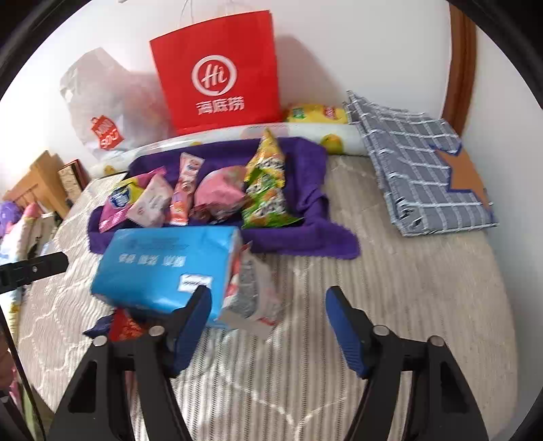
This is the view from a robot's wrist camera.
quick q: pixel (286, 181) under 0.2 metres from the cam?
no

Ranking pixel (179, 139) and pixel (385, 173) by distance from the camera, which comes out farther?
pixel (179, 139)

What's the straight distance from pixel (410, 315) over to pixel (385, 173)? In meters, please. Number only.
0.190

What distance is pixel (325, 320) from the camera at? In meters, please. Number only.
0.184

